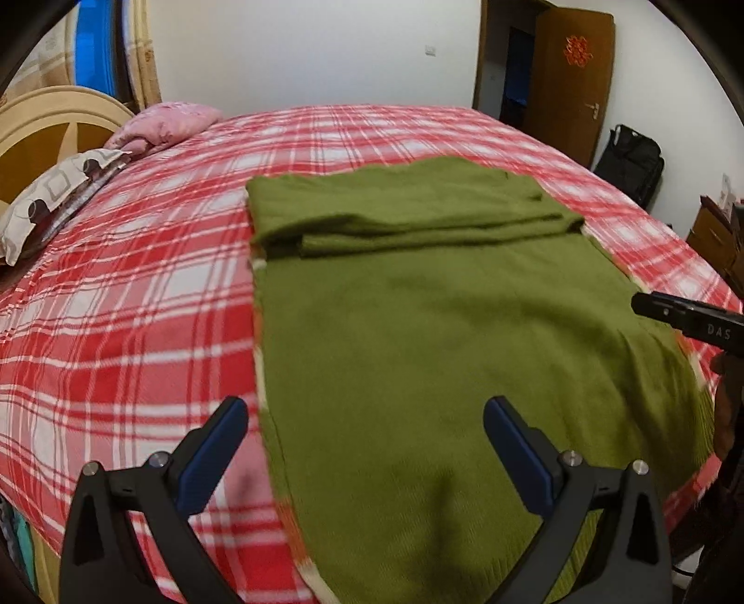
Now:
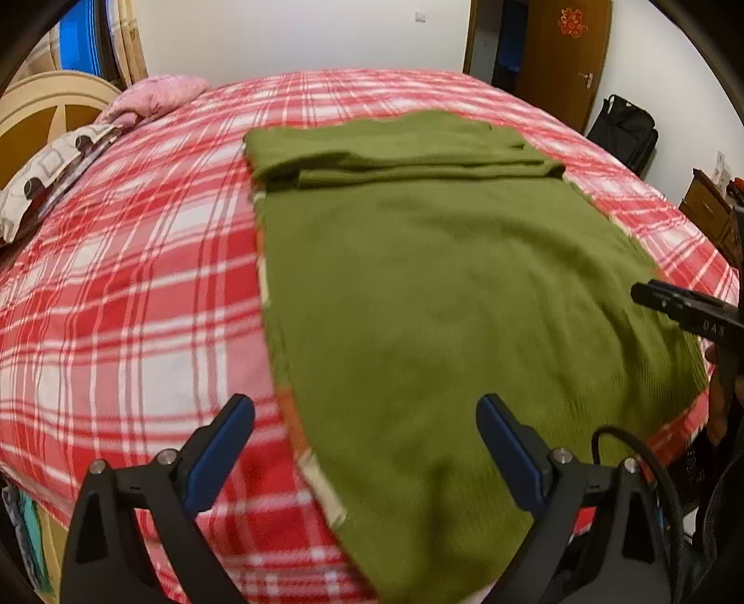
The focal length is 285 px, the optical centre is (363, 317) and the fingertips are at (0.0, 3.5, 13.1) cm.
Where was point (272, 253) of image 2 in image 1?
[270, 343]
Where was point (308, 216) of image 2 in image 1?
[310, 293]
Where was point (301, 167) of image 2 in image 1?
[304, 231]
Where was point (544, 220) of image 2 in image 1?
[567, 294]
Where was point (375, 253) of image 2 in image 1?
[383, 346]
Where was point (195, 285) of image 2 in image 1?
[188, 368]
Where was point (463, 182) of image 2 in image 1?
[480, 248]
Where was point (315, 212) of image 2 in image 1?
[318, 288]
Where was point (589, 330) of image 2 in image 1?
[606, 417]
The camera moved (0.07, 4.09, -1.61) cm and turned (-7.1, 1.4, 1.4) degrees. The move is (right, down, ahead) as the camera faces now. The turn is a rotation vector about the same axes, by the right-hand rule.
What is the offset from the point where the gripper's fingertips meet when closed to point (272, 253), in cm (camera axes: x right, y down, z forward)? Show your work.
In image 1: (270, 343)
Lens distortion: too large to triangulate
Estimated depth ≈ 18.7 cm
Right of the camera ≈ -6.3 cm
Down from the camera ≈ -4.4 cm
Offset = (right, down, depth) - fingertips = (-6.3, -4.4, 18.7) - (0.0, 3.5, 13.1) = (-6.3, -7.9, 5.6) cm
If I closed now, would that point be between the fingertips? no
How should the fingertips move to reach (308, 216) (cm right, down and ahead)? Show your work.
In image 1: (310, 293)
Lens distortion: too large to triangulate
Estimated depth ≈ 21.2 cm
Right of the camera ≈ -4.4 cm
Down from the camera ≈ -7.9 cm
Offset = (right, down, depth) - fingertips = (-4.4, -7.9, 21.2) - (0.0, 3.5, 13.1) = (-4.4, -11.4, 8.1) cm
If I closed now, would that point be between the fingertips? no
